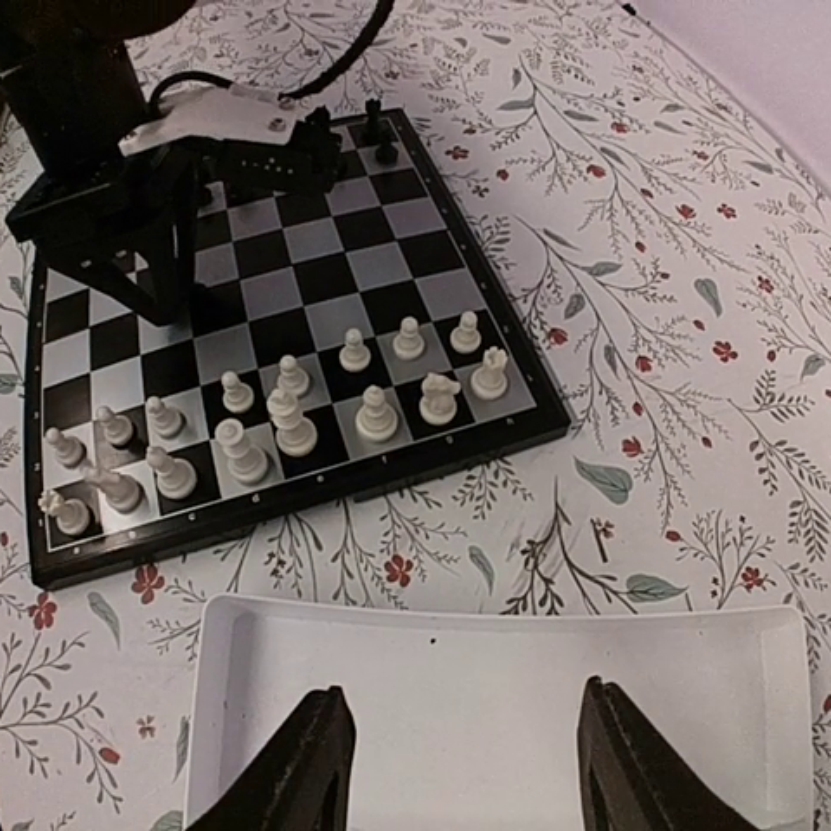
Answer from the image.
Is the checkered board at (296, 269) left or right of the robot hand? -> left
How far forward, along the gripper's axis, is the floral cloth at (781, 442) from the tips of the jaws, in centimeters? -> 21.4
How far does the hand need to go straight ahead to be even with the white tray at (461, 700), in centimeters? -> 9.9
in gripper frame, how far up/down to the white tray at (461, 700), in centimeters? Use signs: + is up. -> -12.9
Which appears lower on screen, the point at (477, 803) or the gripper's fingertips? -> the point at (477, 803)
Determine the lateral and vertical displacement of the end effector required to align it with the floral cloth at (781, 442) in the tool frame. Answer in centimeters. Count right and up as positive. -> 19.4, -6.3
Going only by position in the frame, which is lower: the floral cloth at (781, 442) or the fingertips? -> the fingertips
